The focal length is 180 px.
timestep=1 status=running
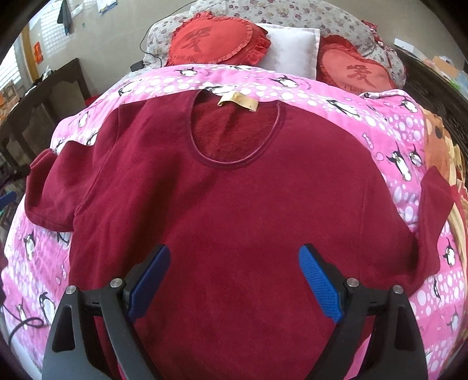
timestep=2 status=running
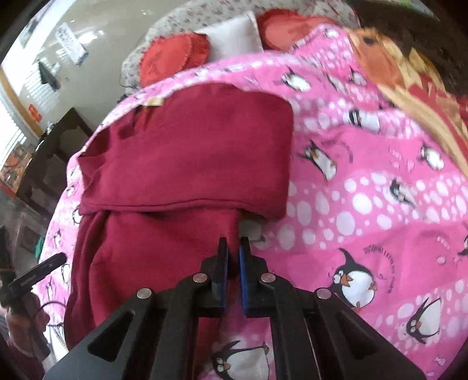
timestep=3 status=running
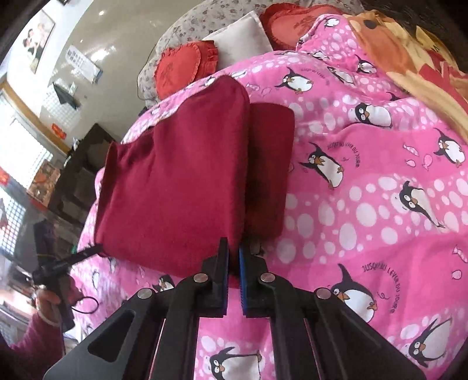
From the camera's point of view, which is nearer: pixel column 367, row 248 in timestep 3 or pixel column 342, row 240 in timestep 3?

pixel column 367, row 248 in timestep 3

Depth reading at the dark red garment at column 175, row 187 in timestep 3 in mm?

179 millimeters

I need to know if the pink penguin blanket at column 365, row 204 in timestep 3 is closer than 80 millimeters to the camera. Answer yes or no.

no

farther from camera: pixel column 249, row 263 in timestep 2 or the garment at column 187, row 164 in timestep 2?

the garment at column 187, row 164 in timestep 2

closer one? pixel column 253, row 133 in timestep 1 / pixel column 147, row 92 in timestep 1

pixel column 253, row 133 in timestep 1

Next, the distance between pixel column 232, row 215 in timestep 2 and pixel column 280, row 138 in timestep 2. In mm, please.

82 millimeters

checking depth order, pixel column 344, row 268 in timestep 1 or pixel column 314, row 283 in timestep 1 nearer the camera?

pixel column 314, row 283 in timestep 1

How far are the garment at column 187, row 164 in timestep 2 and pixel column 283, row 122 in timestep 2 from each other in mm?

105 millimeters

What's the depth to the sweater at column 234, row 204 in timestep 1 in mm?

156 millimeters

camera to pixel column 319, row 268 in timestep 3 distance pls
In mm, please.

125 millimeters

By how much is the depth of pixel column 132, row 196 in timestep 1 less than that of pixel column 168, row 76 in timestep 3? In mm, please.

472 millimeters

